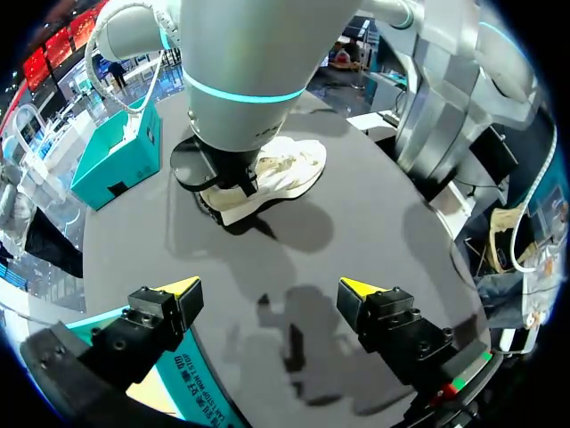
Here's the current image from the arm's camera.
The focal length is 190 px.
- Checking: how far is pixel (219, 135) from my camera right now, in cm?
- 13 centimetres.
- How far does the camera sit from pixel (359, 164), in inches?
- About 18 inches from the camera.
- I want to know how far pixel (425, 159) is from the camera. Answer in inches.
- The camera is 23 inches from pixel (425, 159).
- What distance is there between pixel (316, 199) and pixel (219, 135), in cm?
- Approximately 30 centimetres.
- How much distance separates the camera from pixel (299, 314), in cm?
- Around 29 centimetres.
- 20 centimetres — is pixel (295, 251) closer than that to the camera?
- No.
